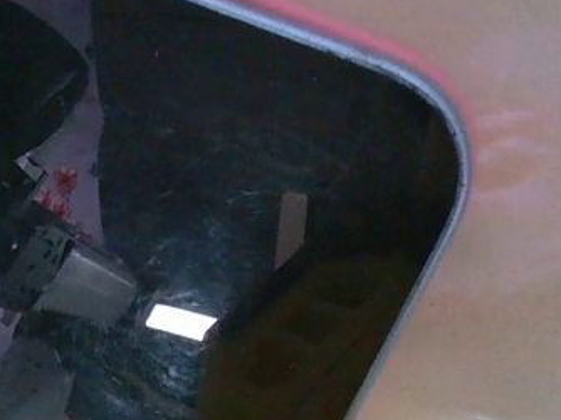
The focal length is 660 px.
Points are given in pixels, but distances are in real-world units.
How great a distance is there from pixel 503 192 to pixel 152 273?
0.049 meters

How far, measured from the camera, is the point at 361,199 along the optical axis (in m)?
0.088

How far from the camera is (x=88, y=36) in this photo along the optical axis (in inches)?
3.57

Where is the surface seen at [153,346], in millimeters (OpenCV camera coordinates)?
(-19, 21, 97)

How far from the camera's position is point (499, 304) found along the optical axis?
0.090 meters

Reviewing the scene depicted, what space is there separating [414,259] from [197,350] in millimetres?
33

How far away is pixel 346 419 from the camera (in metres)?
0.096

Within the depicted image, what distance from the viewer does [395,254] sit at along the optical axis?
0.089m

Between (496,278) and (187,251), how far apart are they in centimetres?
4.2

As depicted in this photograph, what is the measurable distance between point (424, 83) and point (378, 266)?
24 mm

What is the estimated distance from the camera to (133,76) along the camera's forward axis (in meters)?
0.090

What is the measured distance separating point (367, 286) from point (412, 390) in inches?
0.70

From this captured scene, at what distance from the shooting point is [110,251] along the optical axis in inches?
3.77

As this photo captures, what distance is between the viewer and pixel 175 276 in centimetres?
9.4

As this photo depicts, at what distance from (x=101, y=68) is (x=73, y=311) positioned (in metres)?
0.037

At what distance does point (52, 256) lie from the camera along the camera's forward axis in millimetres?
98

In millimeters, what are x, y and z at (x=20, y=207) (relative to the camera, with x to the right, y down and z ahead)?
(-40, -1, 97)

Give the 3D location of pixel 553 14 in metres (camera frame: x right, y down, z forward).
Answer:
(0.031, -0.022, 0.082)
